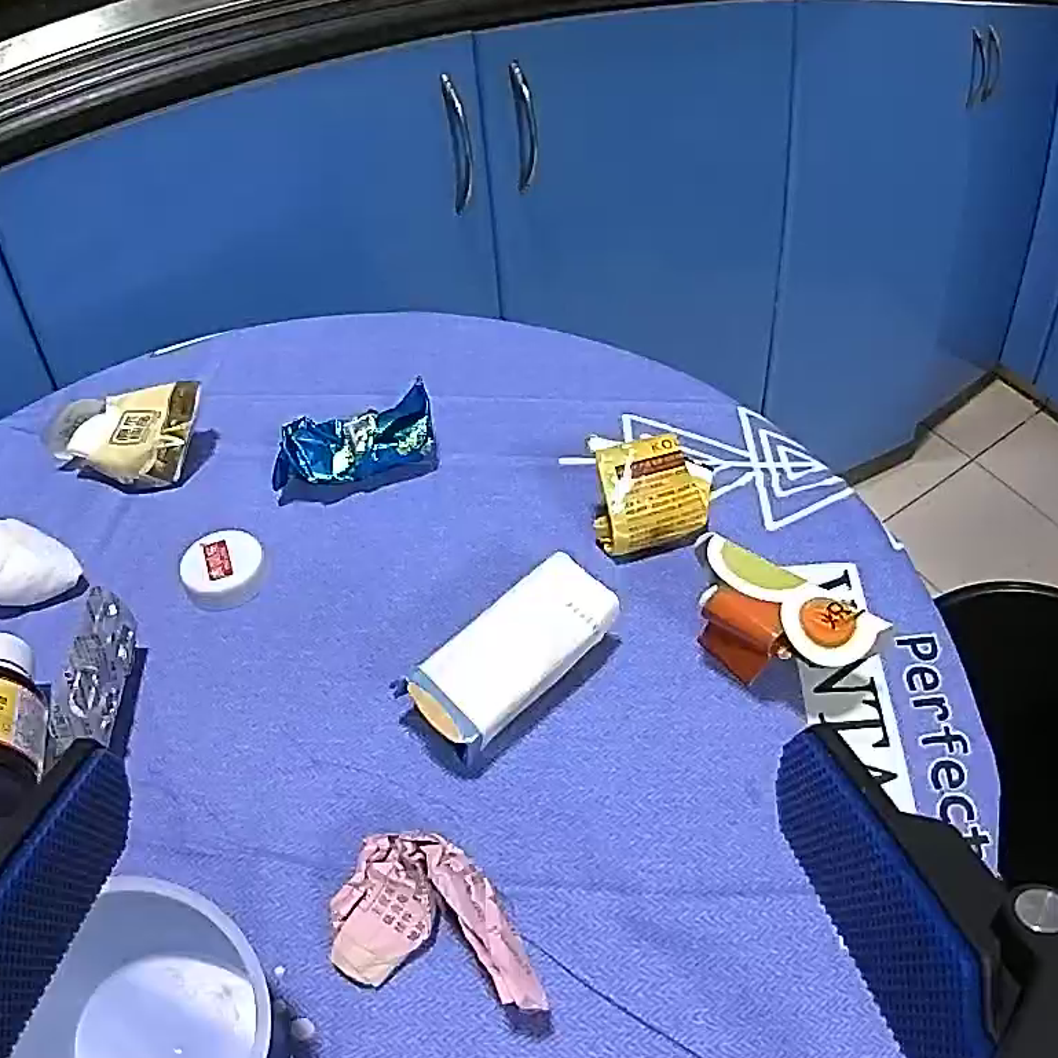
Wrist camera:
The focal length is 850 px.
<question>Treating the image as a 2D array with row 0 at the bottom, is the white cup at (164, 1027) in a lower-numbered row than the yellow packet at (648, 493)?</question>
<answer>yes</answer>
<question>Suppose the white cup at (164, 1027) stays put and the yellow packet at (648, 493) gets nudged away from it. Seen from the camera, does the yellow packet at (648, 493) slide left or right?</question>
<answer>right</answer>
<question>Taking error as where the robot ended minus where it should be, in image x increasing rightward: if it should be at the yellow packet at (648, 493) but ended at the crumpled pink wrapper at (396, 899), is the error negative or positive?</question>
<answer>negative</answer>
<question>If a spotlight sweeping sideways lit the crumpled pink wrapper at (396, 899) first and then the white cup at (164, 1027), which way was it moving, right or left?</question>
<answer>left</answer>
